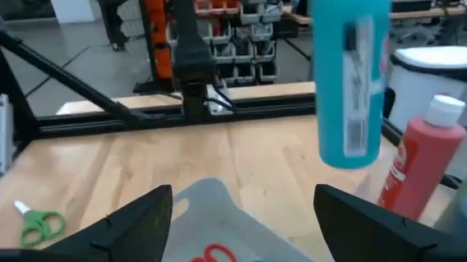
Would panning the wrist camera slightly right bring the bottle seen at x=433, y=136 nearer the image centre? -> yes
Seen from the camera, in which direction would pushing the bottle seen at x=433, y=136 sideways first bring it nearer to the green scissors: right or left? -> left
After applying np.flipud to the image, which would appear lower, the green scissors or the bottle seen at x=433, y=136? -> the bottle
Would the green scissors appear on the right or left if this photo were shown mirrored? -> right
